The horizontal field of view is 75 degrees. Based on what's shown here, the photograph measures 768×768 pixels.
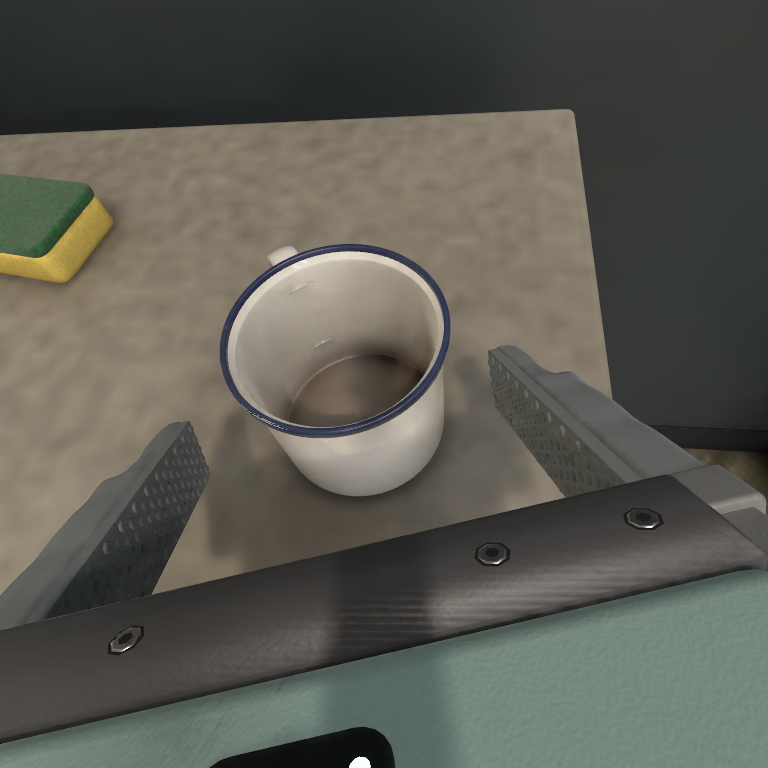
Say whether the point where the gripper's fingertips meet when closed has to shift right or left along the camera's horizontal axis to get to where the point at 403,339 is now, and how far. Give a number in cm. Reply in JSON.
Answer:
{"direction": "right", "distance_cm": 2.4}

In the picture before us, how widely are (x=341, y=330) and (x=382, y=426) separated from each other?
0.090 metres

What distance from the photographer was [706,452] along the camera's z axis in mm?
1108

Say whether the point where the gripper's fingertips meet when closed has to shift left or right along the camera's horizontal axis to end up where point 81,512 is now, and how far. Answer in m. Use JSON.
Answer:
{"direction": "left", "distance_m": 0.064}

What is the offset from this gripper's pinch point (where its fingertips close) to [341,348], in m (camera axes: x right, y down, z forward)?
(-0.009, -0.030, 0.081)

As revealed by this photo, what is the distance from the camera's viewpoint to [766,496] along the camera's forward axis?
1.046 meters

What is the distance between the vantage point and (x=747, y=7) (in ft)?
1.354

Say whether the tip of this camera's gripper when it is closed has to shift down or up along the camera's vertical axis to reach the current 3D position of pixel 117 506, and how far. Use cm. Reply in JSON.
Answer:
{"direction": "down", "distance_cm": 2.1}

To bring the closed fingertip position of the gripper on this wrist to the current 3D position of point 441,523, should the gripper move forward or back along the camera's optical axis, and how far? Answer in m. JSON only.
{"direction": "forward", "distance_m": 0.040}

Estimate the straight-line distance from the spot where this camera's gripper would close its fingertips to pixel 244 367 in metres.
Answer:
0.049

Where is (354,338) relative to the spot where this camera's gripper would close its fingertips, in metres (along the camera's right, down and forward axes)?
(-0.001, -0.035, 0.075)

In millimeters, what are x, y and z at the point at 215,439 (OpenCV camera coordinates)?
(-89, 29, 261)

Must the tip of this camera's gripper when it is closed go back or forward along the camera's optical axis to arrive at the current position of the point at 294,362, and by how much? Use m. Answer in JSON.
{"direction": "forward", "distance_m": 0.065}

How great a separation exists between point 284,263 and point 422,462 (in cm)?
10.7

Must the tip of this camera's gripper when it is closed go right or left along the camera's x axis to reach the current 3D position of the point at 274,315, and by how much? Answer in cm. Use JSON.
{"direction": "left", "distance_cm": 3.4}

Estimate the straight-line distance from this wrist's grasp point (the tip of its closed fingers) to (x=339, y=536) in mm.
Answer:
73

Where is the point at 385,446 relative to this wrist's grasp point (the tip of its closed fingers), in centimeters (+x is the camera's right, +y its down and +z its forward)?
(1.5, 1.3, 0.6)

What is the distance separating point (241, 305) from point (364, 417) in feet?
0.284

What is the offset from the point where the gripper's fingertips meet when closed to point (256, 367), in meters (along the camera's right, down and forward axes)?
(-0.041, -0.018, 0.030)

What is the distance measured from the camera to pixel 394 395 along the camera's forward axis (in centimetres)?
25.8
